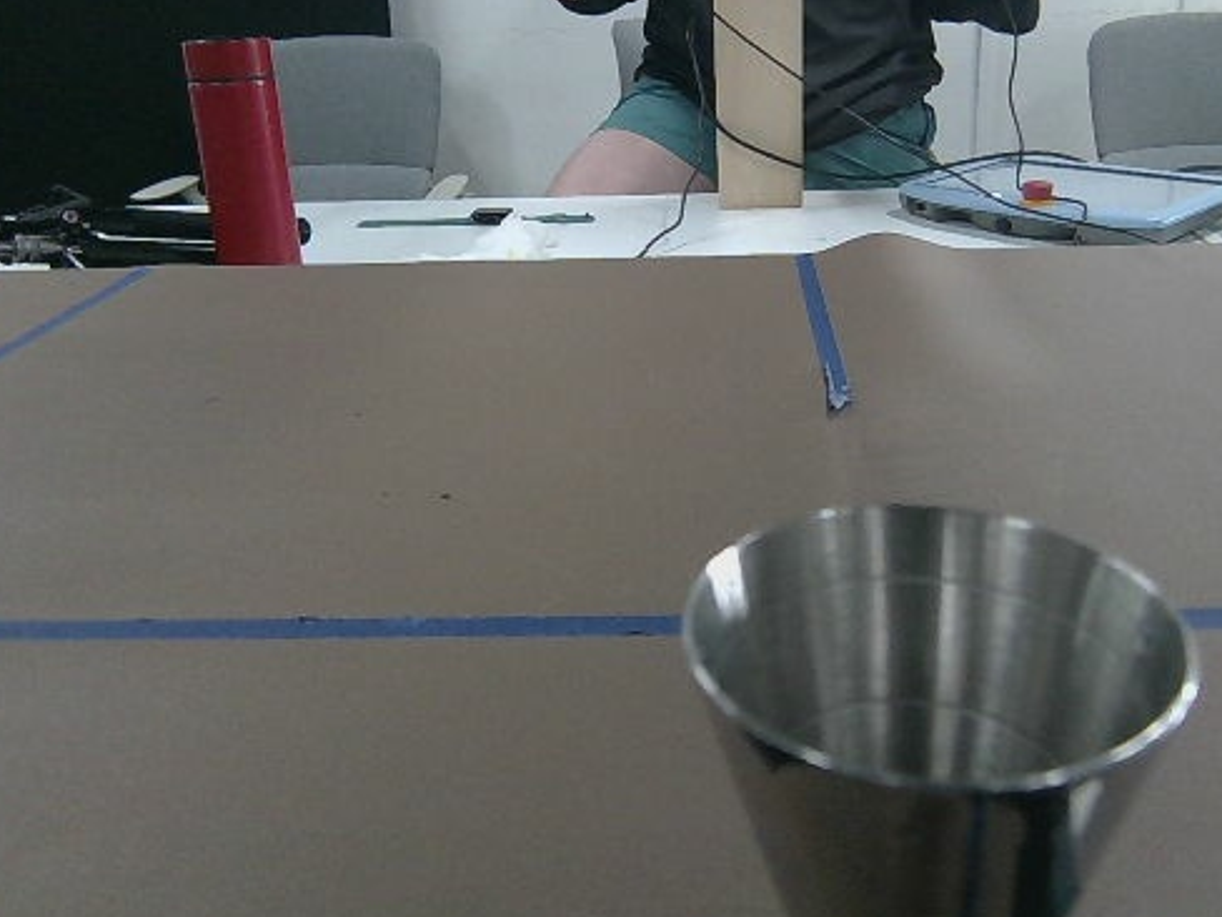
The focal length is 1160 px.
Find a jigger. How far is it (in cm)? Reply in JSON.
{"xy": [945, 687], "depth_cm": 13.6}
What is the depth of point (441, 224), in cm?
127.5
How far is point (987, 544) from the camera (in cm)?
13.2
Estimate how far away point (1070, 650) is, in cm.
12.6
